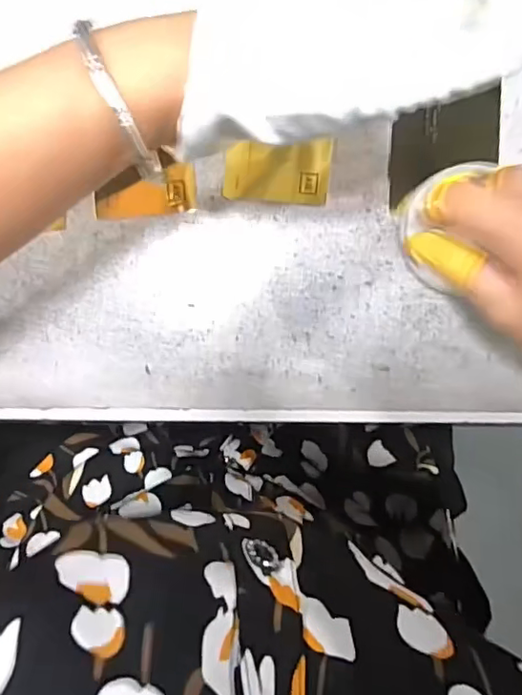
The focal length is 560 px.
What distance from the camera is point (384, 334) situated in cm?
29.3

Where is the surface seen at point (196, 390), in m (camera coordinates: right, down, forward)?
(-0.034, 0.021, 0.290)

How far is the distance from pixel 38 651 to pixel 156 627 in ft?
0.10

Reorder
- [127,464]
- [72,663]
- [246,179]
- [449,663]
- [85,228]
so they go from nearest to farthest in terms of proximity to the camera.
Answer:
1. [72,663]
2. [449,663]
3. [85,228]
4. [246,179]
5. [127,464]

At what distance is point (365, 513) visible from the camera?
396 millimetres

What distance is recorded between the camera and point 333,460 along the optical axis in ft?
1.39

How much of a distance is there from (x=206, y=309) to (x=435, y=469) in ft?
0.78

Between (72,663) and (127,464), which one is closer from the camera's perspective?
(72,663)

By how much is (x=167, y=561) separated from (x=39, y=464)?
0.918 feet

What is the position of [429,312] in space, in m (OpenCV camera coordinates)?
(0.083, -0.019, 0.293)

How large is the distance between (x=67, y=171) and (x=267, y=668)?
0.16 metres

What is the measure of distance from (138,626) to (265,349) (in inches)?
6.17

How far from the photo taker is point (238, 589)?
0.590 feet

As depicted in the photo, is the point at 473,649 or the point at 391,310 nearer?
the point at 473,649

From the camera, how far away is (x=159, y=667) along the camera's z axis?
149mm

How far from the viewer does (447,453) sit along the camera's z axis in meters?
0.49

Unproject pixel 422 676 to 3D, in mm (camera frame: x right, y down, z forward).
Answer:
(42, 88, 171)

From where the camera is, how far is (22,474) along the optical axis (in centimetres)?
41.9

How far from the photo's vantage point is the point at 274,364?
0.29 meters

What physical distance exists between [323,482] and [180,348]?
0.16 m

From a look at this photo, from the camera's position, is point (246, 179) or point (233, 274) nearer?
point (233, 274)

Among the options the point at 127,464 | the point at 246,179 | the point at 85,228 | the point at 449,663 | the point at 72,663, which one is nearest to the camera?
the point at 72,663

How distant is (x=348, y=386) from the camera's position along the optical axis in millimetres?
294
